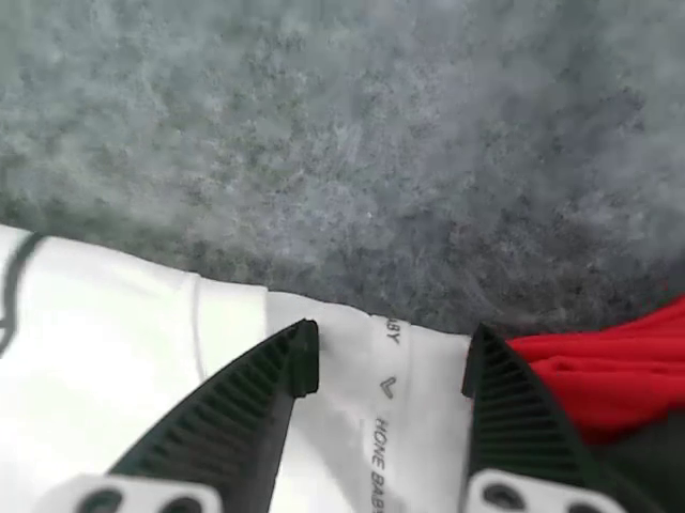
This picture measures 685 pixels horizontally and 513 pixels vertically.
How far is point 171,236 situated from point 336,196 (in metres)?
0.049

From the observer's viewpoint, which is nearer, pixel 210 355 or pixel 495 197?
pixel 210 355

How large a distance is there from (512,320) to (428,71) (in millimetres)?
81

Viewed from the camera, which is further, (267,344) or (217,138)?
(217,138)

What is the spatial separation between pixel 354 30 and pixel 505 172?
6.3 cm

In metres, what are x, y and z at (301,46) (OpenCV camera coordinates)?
(-0.015, -0.062, 0.143)

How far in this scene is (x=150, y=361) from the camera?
12.3cm

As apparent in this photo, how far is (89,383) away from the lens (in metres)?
0.122

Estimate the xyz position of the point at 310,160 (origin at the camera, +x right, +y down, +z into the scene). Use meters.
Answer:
(-0.012, -0.029, 0.143)

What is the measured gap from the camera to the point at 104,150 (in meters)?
0.137

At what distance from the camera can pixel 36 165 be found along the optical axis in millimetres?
135

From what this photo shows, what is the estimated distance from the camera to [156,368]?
0.123 m

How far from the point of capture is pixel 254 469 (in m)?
0.085

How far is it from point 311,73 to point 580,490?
0.123 m

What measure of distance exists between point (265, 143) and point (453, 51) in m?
0.063

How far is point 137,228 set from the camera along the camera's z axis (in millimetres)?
139

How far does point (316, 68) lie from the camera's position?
0.470 feet

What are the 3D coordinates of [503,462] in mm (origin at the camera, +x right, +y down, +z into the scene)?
(26, 35, 83)

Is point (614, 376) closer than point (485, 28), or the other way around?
point (614, 376)

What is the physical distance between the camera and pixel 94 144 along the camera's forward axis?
13.7 centimetres

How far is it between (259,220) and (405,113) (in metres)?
0.054
